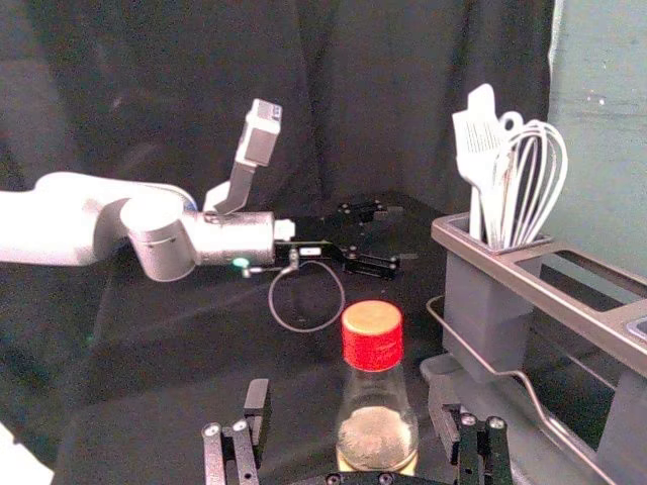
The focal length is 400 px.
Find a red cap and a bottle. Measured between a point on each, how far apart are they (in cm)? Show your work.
Red cap: pixel (371, 322), depth ≈ 18.9 cm
Bottle: pixel (376, 419), depth ≈ 20.2 cm
Difference across the image ≈ 5.2 cm
Depth difference = 20.2 − 18.9 = 1.3 cm
Distance = √(difference across the image² + depth difference²) = √(5.2² + 1.3²) = 5.4 cm
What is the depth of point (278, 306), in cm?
51.3
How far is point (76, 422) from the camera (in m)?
0.371
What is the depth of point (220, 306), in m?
0.525
